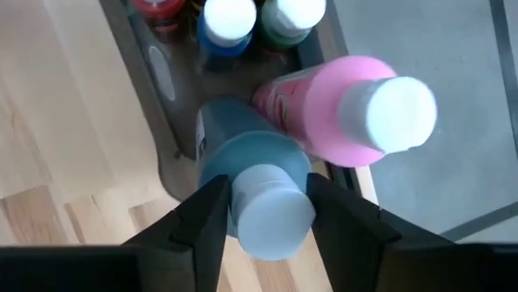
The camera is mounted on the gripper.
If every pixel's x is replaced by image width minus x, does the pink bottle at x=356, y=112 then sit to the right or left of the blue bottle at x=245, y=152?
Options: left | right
left
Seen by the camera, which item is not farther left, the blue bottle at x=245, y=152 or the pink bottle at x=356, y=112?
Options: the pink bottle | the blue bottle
the pink bottle
